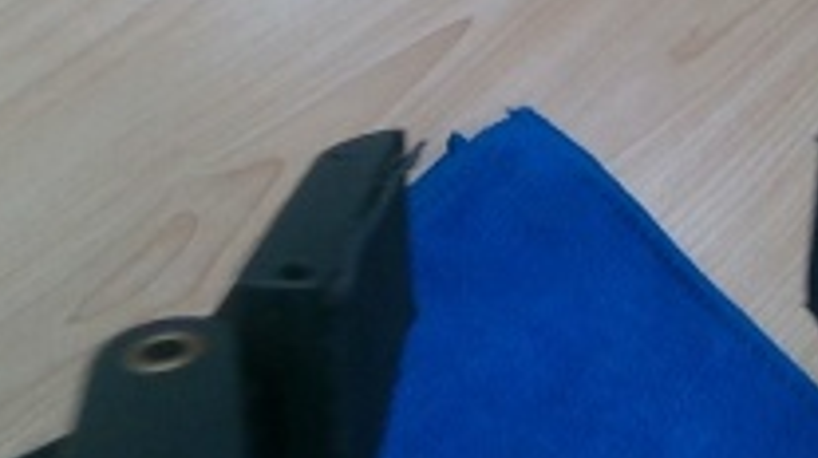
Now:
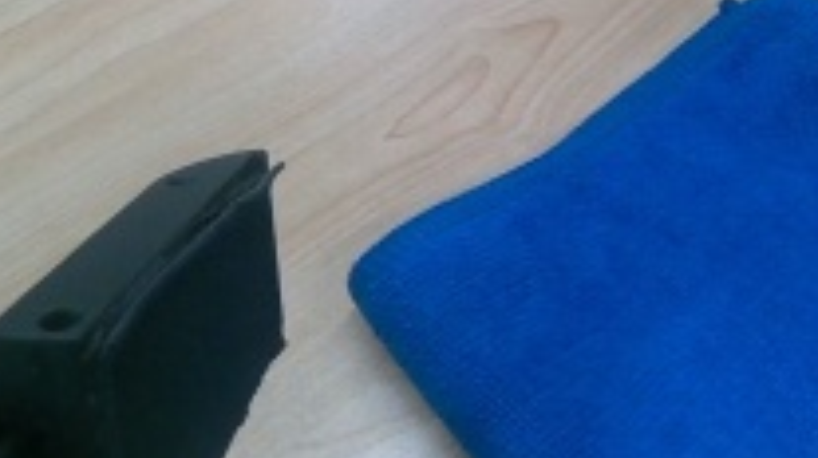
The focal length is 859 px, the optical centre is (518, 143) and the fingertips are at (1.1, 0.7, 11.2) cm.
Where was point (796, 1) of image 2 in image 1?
[526, 137]
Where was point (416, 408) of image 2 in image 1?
out of view
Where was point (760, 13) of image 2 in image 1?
[486, 154]
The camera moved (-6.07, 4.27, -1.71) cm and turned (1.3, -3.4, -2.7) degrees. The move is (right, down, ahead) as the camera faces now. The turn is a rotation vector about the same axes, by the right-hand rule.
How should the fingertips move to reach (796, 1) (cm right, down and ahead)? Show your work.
Match in image 1: (526, 137)
Lens distortion: small
Corrected for the turn = (526, 137) rotated by (-1.3, 3.4, 2.7) degrees = (577, 158)
Shift in x = 577 - 796 = -219 px
Pixels from centre = 577 - 518 = 59 px
Depth = (focal length * move right - pixels from centre * move ahead) / shift = (859 * (-6.07) - 59 * (-1.71)) / (-219) = (-5214.13 - (-100.89)) / (-219) = -5113.24 / (-219) = 23.3 cm
Right of the camera = (x - centre x) * depth / focal length = (796 - 518) * 23.3 / 859 = 7.5 cm
Down from the camera = (y - centre y) * depth / focal length = (1 - 143) * 23.3 / 859 = -3.9 cm
Offset = (right, down, depth) - fingertips = (7.5, -3.9, 23.3) - (1.1, 0.7, 11.2) = (6.4, -4.6, 12.1) cm
Is that point where the fingertips would close? no
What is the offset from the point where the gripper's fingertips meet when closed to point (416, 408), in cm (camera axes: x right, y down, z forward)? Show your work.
Match in image 1: out of view, so can't triangulate
Depth: about 18.0 cm
Right of the camera = (x - centre x) * depth / focal length = (416 - 518) * 18.0 / 859 = -2.1 cm
Down from the camera = (y - centre y) * depth / focal length = (408 - 143) * 18.0 / 859 = 5.6 cm
Offset = (right, down, depth) - fingertips = (-2.1, 5.6, 18.0) - (1.1, 0.7, 11.2) = (-3.2, 4.9, 6.8) cm
Is that point where the fingertips would close? no
